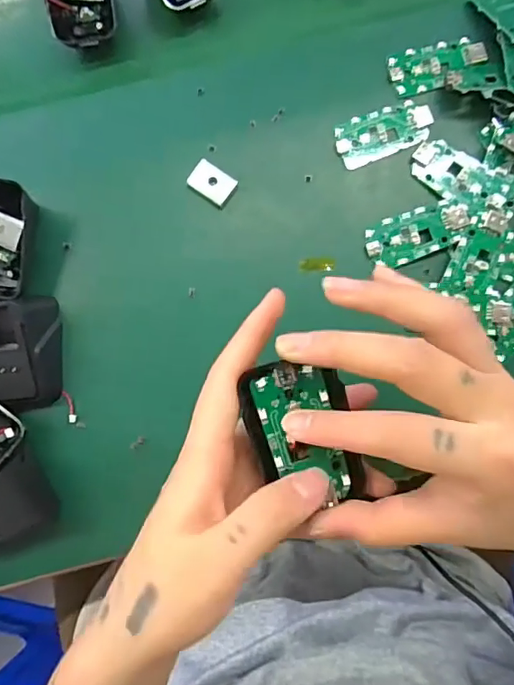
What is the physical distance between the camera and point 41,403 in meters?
0.31

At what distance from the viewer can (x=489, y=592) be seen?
415mm

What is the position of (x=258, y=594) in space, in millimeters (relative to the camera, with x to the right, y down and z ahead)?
(1, 177, 358)

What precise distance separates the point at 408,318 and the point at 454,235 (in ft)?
0.51

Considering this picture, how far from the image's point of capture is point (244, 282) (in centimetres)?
33.4

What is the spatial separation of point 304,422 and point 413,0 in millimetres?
321

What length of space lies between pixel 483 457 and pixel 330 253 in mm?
182

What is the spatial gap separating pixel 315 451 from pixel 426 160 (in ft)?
0.72

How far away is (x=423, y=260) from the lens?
33.2cm

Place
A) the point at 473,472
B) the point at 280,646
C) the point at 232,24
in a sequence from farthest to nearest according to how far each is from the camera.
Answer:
the point at 232,24
the point at 280,646
the point at 473,472

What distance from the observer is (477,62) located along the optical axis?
34.1cm

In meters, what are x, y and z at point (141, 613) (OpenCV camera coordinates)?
(-0.044, 0.104, 0.195)

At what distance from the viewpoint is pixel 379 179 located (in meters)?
0.34

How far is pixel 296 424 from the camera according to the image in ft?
0.70

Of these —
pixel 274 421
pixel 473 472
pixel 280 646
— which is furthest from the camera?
pixel 280 646

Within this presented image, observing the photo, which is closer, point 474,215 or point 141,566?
point 141,566

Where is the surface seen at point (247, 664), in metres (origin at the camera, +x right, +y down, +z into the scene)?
(-0.006, 0.201, 0.319)

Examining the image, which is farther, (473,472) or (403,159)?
(403,159)

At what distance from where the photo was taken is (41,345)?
0.31 m

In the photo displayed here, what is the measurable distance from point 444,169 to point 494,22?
106 mm

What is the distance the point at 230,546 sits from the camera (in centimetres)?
19.3

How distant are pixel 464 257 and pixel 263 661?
0.28 m

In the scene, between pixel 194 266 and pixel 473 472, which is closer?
pixel 473 472
